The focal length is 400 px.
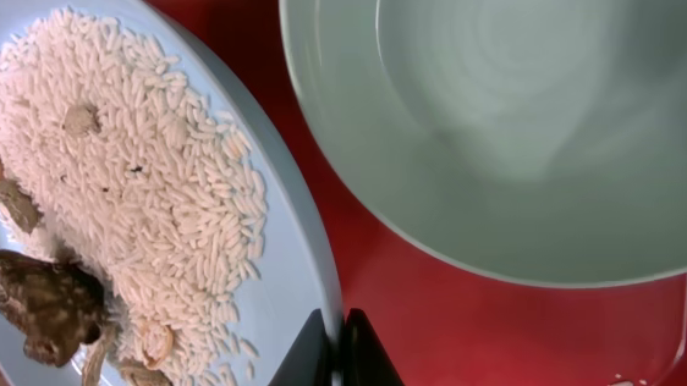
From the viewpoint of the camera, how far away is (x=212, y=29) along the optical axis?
0.13 metres

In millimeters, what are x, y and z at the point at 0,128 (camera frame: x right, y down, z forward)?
(-119, -22, 136)

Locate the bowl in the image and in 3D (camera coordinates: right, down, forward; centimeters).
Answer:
[500, 115], at (4.9, -2.4, 12.4)

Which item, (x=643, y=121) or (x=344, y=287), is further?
(x=344, y=287)

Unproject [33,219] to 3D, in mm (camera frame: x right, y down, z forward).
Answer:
(-115, 10, 146)

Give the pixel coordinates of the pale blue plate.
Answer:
[286, 275]

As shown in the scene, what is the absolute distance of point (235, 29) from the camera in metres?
0.13

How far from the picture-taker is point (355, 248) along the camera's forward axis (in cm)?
14.8

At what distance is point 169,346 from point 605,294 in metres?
0.15

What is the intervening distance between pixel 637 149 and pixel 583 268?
0.04 m

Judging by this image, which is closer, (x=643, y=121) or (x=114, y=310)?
(x=643, y=121)

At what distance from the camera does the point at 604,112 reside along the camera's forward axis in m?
0.12

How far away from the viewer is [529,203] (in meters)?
0.12

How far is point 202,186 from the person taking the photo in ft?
0.38

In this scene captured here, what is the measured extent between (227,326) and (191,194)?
44mm

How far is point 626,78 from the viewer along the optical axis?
11.2cm

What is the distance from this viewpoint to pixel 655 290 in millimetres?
132

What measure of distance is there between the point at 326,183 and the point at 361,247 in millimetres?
27
